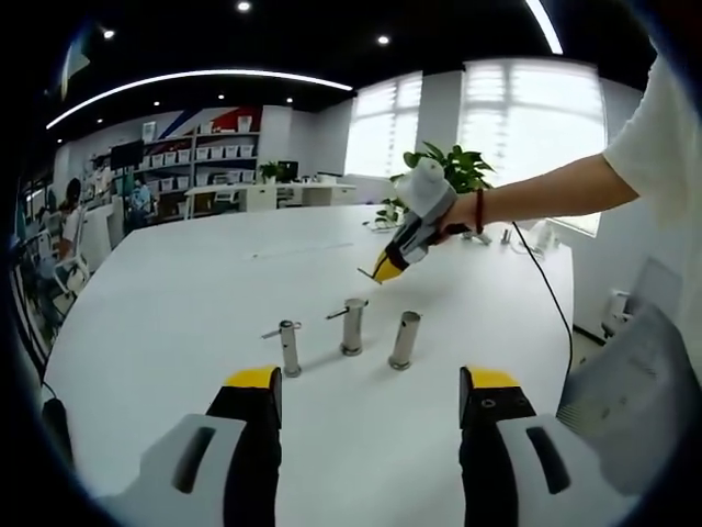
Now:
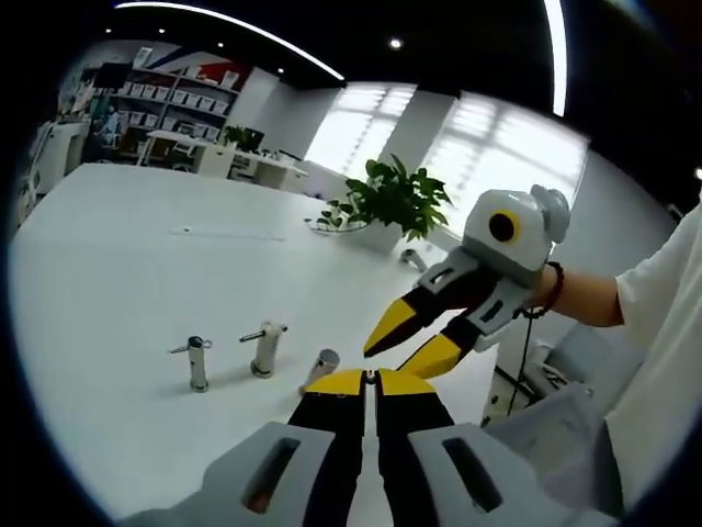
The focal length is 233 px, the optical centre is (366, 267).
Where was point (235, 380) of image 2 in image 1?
[326, 362]
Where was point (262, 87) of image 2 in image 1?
[279, 120]
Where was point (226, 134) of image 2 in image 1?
[262, 172]
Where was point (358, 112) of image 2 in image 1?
[378, 115]
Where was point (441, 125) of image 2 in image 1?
[460, 101]
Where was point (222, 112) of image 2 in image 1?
[250, 154]
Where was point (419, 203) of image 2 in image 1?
[464, 179]
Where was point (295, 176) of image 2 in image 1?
[342, 191]
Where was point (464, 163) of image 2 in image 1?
[494, 130]
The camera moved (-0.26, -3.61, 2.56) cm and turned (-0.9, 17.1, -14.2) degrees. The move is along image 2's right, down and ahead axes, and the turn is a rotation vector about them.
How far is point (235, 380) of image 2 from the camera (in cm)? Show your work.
Match in image 1: (326, 362)
Lens distortion: too large to triangulate
Estimated depth ≈ 18.8 cm
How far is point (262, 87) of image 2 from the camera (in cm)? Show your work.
Match in image 1: (279, 120)
Lens distortion: too large to triangulate
Estimated depth ≈ 362.5 cm
